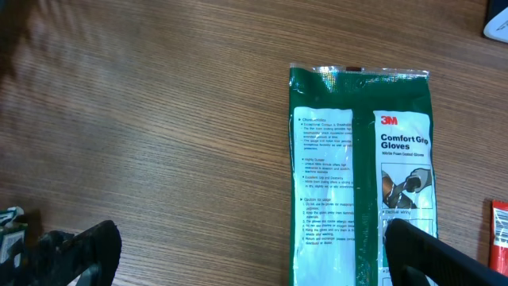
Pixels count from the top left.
Query: If this photo were rotated 180 degrees, would the package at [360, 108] end up to the left or right of the red snack packet at [496, 226]?
Result: right
Query: Suppose a hand presses on the camera-view left side of the package and shoves it sideways; will the package go away from the gripper or toward the gripper?
Result: away from the gripper
Query: If the camera had to dodge the red snack packet at [496, 226], which way should it dodge, right or left?
Result: left
